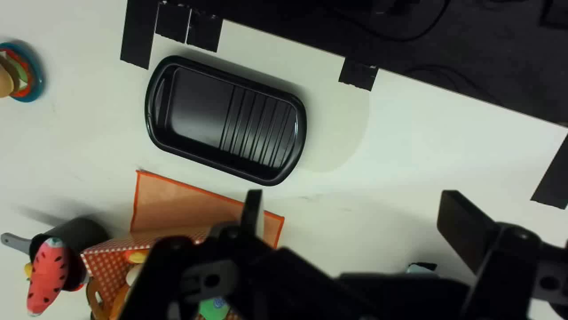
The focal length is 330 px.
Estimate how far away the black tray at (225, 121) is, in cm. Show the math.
Real span ~ 25.6 cm
Edges: (146, 95), (303, 148)
Span in pixels = sqrt((303 - 146)**2 + (148 - 95)**2) = 166 px
Distance = focal length * real span / span in pixels = 330 * 25.6 / 166 = 50.9 cm
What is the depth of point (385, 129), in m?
0.492
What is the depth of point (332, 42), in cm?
120.8
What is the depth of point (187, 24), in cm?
49.0
